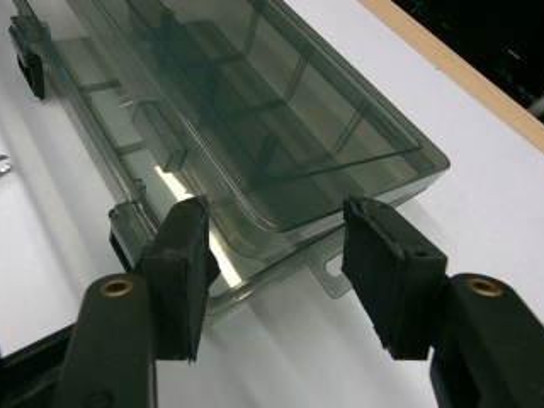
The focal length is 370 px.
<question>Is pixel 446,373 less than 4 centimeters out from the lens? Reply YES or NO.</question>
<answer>NO</answer>
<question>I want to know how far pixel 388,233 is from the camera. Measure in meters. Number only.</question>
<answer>0.080</answer>
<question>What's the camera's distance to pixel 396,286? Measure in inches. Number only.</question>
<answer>2.9</answer>
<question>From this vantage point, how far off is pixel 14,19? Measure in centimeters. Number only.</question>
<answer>16.5</answer>
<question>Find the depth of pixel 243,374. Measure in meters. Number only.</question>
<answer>0.141</answer>
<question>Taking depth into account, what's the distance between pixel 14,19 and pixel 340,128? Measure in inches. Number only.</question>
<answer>6.8</answer>
